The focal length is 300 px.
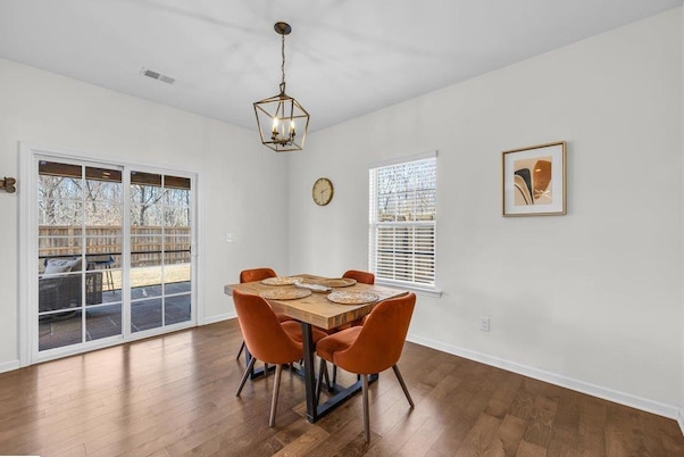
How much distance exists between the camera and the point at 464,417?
200cm

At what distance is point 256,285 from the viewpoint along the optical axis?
2724 millimetres

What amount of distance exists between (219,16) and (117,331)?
3384 mm

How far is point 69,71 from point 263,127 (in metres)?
2.07

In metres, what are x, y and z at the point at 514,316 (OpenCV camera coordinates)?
(1.57, 0.80, 2.66)

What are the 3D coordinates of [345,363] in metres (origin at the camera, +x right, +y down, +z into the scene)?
(0.03, 0.86, 1.87)

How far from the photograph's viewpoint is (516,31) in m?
2.26

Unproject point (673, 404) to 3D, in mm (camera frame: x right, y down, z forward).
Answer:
(2278, 1208, 1977)

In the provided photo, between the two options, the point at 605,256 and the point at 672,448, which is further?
the point at 605,256

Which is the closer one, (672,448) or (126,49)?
(672,448)

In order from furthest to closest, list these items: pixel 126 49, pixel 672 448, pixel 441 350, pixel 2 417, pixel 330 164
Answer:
pixel 330 164, pixel 441 350, pixel 126 49, pixel 2 417, pixel 672 448

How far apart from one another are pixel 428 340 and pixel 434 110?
2.52 metres

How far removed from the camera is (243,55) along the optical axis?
8.56 ft

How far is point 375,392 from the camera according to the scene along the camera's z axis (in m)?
2.32

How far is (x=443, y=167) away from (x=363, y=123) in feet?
4.42

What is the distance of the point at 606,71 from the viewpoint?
223 centimetres

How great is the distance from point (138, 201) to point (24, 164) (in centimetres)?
96

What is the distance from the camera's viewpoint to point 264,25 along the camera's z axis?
2235 millimetres

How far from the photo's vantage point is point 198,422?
1.98 meters

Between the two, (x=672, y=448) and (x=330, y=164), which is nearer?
(x=672, y=448)

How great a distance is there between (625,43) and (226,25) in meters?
2.96

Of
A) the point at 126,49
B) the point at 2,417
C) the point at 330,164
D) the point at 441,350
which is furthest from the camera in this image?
the point at 330,164

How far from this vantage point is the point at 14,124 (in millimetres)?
2761
